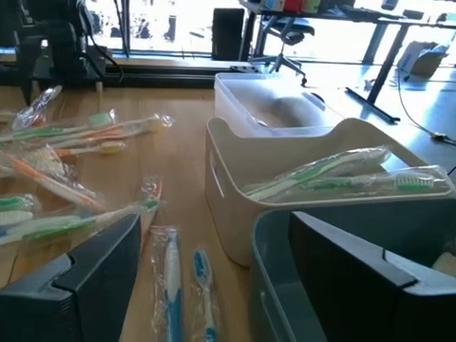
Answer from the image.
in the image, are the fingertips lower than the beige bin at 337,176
Yes.
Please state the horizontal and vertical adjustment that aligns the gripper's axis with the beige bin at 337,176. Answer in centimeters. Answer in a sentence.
It's 13.3 centimeters to the right and 5.6 centimeters down.
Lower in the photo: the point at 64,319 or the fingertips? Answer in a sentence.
The point at 64,319 is lower in the photo.
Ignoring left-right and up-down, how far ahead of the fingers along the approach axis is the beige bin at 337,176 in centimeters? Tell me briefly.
Approx. 18.6 centimeters.
